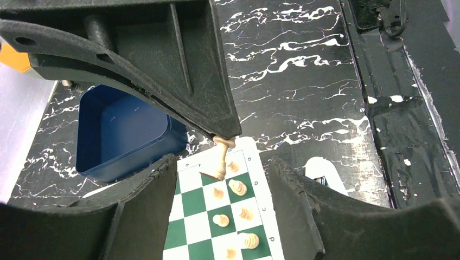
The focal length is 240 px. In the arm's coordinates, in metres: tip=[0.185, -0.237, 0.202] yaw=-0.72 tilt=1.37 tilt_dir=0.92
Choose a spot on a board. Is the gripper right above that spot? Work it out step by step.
Board: at (198, 240)
Spot straight below the gripper: (222, 160)
Error right in the image: about -0.102 m
Error up in the image: about -0.038 m
Image right, in the arm's axes = (cos(yaw), sin(yaw)) = (cos(-0.72), sin(-0.72)) = (0.752, -0.659)
Image up, in the arm's axes = (-sin(yaw), cos(yaw)) = (0.659, 0.752)
Move = error right * image right + error up * image up = -0.102 * (0.752, -0.659) + (-0.038) * (0.659, 0.752) = (-0.102, 0.039) m
Target = tip + move = (0.185, -0.237) + (-0.102, 0.039) = (0.083, -0.198) m
Length of the move = sqrt((-0.102)^2 + 0.039^2) = 0.109 m
Lined up (within 0.02 m)? 0.109 >= 0.02, so no
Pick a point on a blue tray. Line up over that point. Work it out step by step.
Blue tray: at (129, 134)
Spot straight below the gripper: (222, 160)
Error right in the image: about -0.259 m
Error up in the image: about 0.152 m
Image right, in the arm's axes = (cos(yaw), sin(yaw)) = (cos(-0.72), sin(-0.72)) = (0.752, -0.659)
Image up, in the arm's axes = (-sin(yaw), cos(yaw)) = (0.659, 0.752)
Move = error right * image right + error up * image up = -0.259 * (0.752, -0.659) + 0.152 * (0.659, 0.752) = (-0.095, 0.285) m
Target = tip + move = (0.185, -0.237) + (-0.095, 0.285) = (0.090, 0.048) m
Length of the move = sqrt((-0.095)^2 + 0.285^2) = 0.300 m
Already lined up (within 0.02 m)? 0.300 >= 0.02, so no
